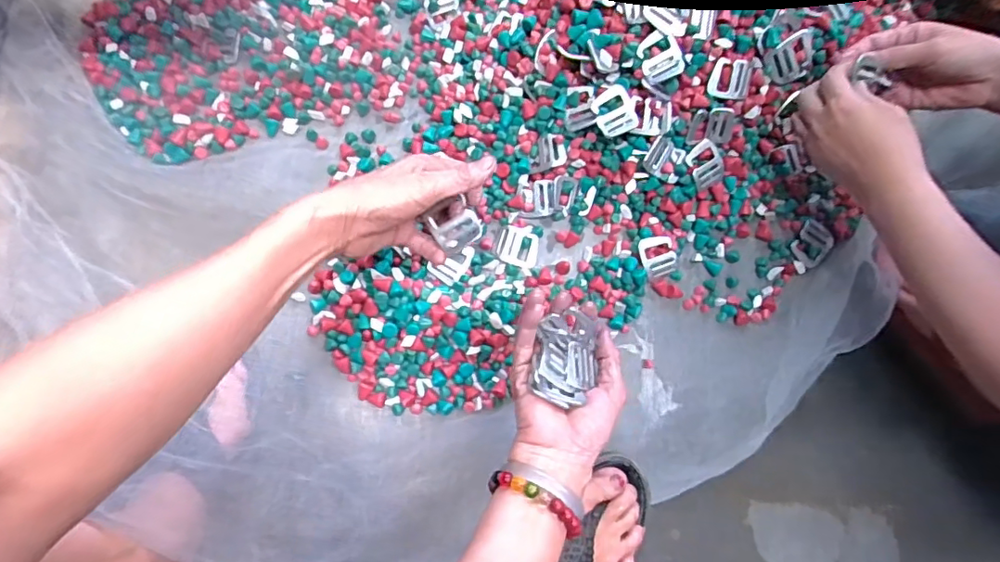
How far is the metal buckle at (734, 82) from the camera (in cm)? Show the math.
Edges: (708, 78), (750, 78)
Real size: about 4.0 cm
Size in pixels = 750 - 708 = 42 px
Focal length: about 550 px
Depth = focal length * real size / size in pixels = 550 * 4.0 / 42 = 52.4 cm
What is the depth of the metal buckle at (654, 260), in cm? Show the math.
Edges: (657, 236), (657, 277)
Real size: about 4.2 cm
Size in pixels = 277 - 236 = 41 px
Depth = focal length * real size / size in pixels = 550 * 4.2 / 41 = 56.3 cm
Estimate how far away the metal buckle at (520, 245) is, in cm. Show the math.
Edges: (525, 227), (525, 269)
Real size: about 4.3 cm
Size in pixels = 269 - 227 = 42 px
Depth = focal length * real size / size in pixels = 550 * 4.3 / 42 = 56.3 cm
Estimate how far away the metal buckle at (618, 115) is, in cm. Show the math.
Edges: (608, 87), (623, 134)
Real size: about 4.8 cm
Size in pixels = sqrt((623 - 608)^2 + (134 - 87)^2) = 49 px
Depth = focal length * real size / size in pixels = 550 * 4.8 / 49 = 53.9 cm
